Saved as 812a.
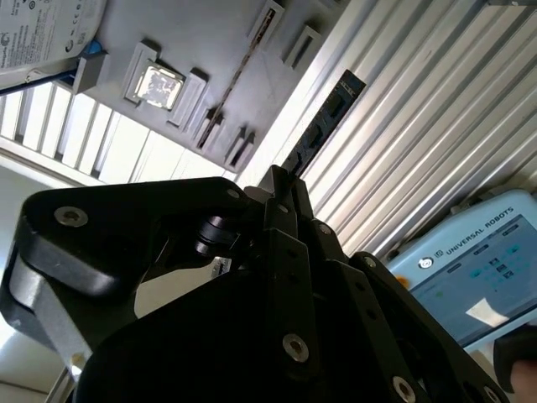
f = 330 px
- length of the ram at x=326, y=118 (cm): 5
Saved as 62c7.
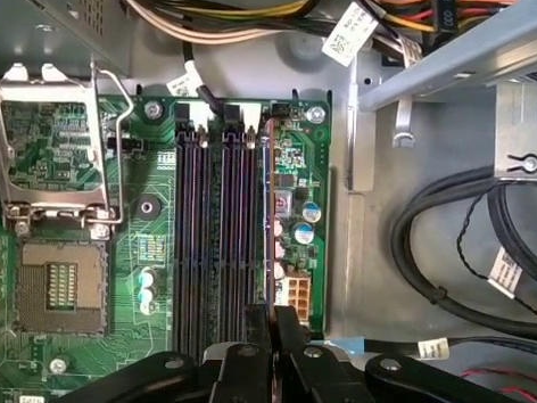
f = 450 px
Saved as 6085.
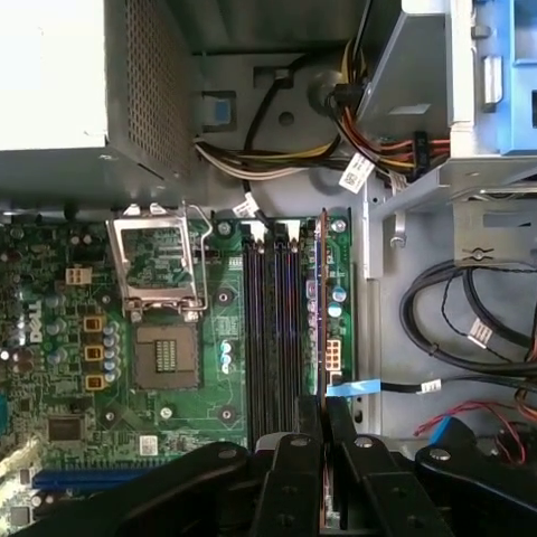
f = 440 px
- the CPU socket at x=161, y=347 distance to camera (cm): 28
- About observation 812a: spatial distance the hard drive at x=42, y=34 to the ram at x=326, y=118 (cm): 20
